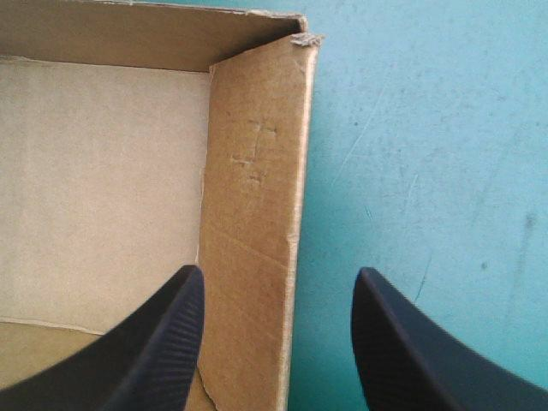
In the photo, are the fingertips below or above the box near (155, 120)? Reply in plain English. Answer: In the photo, the fingertips are below the box near (155, 120).
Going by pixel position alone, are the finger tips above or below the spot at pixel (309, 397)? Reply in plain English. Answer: In the photo, the finger tips are above the spot at pixel (309, 397).
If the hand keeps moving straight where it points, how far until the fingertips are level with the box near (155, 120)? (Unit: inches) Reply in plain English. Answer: The axial distance from the jaws to the box near (155, 120) is 6.3 inches.
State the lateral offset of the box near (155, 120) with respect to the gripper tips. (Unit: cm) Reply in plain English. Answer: Compared with the fingertips, the box near (155, 120) sits off to the side by 7.5 centimetres to the left.
